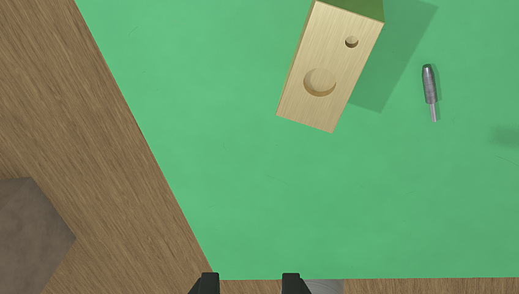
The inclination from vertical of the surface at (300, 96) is 90 deg.
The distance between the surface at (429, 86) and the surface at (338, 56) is 8.8 centimeters.
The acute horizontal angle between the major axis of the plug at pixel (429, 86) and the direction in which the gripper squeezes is 71 deg.
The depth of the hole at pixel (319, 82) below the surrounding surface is 0.6 centimeters.
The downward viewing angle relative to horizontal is 51 deg.
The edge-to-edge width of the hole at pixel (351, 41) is 0.7 centimeters.
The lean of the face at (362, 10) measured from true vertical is 0 deg.
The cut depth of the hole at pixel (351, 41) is 0.6 centimeters.
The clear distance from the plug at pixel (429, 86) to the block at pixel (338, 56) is 4.6 centimeters.
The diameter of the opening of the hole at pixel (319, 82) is 2.0 centimeters.
